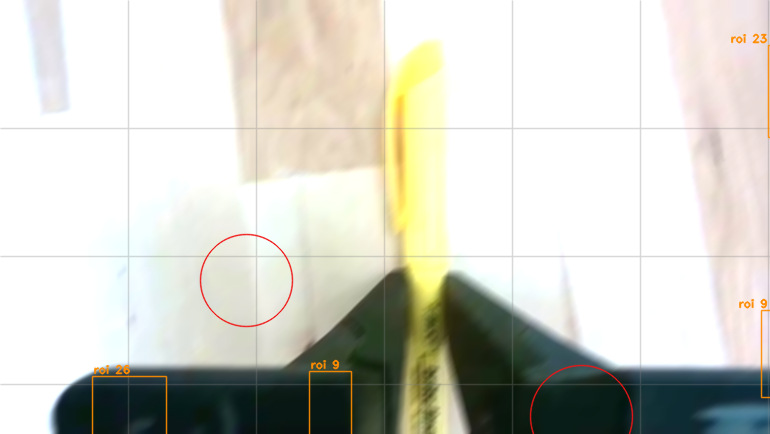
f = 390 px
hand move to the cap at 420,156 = left by 2 mm, up by 36 mm, forward by 1 mm
